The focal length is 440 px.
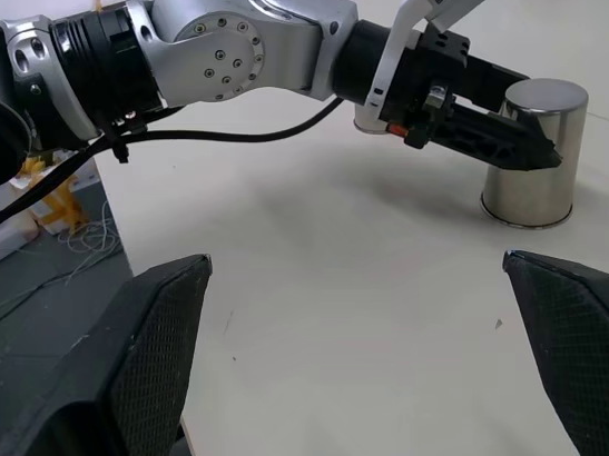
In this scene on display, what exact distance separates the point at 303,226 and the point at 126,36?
0.160 meters

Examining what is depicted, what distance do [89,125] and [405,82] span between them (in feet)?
0.589

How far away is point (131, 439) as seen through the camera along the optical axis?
0.202 ft

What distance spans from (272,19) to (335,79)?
0.050 meters

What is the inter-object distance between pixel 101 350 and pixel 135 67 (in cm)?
21.2

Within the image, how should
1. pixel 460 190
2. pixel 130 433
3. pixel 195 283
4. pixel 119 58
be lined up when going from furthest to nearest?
pixel 460 190 > pixel 119 58 > pixel 195 283 > pixel 130 433

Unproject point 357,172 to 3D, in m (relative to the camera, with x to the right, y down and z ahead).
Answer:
(0.043, -0.044, 0.350)

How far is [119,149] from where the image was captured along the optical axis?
272mm

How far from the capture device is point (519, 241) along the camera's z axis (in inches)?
10.46

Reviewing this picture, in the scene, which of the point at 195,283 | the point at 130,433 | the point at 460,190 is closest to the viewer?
the point at 130,433

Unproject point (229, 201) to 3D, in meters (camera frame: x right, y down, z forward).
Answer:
(-0.059, -0.021, 0.353)

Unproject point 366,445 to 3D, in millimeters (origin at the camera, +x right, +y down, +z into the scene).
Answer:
(28, 96, 192)

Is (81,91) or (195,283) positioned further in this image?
(81,91)

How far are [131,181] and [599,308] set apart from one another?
0.396m

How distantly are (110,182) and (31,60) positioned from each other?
19.2cm

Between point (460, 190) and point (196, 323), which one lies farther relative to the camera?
point (460, 190)

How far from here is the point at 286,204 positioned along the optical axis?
33.7 centimetres

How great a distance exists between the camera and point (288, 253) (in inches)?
11.65

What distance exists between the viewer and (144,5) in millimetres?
240

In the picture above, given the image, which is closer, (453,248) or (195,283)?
(195,283)

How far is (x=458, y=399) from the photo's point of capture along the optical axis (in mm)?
195

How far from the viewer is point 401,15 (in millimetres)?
223

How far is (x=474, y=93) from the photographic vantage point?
26.7 centimetres
